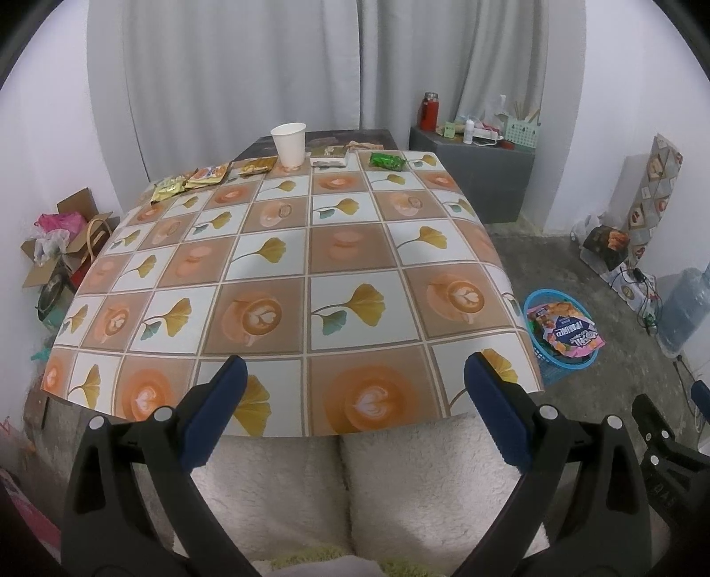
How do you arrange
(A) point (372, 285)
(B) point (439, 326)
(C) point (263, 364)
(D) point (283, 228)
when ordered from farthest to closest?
(D) point (283, 228)
(A) point (372, 285)
(B) point (439, 326)
(C) point (263, 364)

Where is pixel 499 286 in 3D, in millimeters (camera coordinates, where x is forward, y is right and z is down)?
(283, 162, 3)

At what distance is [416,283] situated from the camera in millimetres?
278

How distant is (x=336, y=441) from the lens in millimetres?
214

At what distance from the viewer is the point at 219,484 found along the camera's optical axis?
0.147 m

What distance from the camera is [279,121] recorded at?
104.3 cm

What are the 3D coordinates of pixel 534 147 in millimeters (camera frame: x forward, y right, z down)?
(1018, 880, -676)

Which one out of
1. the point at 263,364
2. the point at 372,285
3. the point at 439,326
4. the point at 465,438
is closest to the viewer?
the point at 465,438

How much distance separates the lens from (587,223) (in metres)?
1.139

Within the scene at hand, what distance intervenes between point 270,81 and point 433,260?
44.87 inches

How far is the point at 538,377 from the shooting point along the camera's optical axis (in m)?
0.198

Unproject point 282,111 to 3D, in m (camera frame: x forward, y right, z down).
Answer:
(1.016, -0.340, -0.770)

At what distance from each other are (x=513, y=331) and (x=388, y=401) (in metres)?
0.145

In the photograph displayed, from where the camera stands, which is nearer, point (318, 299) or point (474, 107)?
point (318, 299)

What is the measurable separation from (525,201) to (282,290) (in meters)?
1.514

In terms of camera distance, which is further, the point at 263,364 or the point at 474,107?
the point at 474,107

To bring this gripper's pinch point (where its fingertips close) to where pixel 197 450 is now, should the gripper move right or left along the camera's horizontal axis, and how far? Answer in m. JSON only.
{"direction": "left", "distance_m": 0.047}

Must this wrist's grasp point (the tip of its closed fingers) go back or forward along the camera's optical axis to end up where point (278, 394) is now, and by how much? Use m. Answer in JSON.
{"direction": "forward", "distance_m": 0.060}

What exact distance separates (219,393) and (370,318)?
0.579ft

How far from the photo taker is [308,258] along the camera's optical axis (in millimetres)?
309

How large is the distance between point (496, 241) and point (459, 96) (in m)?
0.787

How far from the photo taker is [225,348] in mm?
219

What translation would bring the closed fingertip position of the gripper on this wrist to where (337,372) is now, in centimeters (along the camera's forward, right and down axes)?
(7.5, -1.6, 3.5)

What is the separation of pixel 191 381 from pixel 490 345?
0.265 meters

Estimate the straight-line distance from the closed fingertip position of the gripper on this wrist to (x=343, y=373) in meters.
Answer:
0.084

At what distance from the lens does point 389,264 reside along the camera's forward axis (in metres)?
0.300
